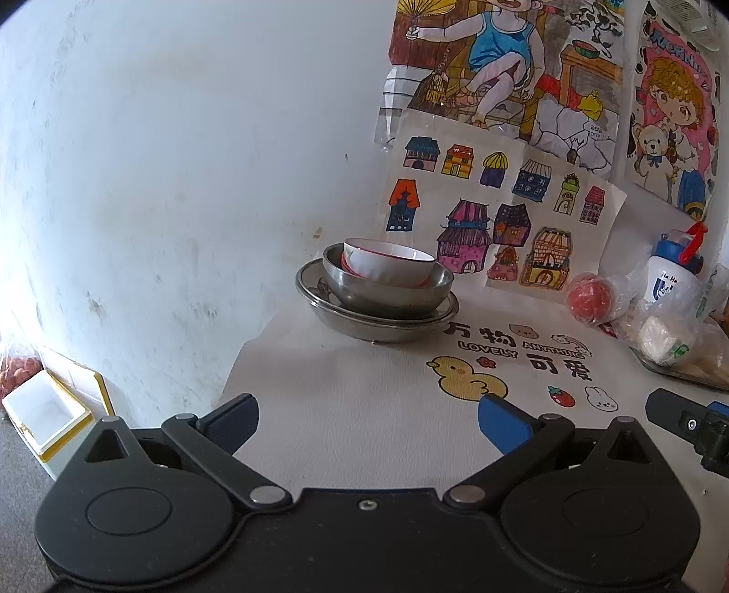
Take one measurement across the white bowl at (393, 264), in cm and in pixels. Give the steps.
True span ≈ 7.8 cm
Edges: (344, 253), (430, 272)
Span in the image = √((430 - 344)² + (272 - 253)²) = 88 px
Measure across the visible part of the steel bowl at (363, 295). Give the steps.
True span ≈ 11.2 cm
Edges: (325, 273), (446, 297)
Span in the image = √((446 - 325)² + (297 - 273)²) = 123 px
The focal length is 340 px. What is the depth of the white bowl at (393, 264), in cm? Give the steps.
Depth = focal length · true span / span in the image = 340 · 7.8 / 88 = 30.1 cm
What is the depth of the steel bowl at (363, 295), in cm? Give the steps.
Depth = focal length · true span / span in the image = 340 · 11.2 / 123 = 31.0 cm
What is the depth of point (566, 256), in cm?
47.3
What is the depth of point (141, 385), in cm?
69.5
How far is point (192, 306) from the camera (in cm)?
58.2
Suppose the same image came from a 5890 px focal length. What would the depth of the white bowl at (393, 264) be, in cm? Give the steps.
Depth = focal length · true span / span in the image = 5890 · 7.8 / 88 = 522.1 cm
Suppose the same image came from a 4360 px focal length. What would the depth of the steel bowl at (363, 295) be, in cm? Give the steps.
Depth = focal length · true span / span in the image = 4360 · 11.2 / 123 = 397.0 cm
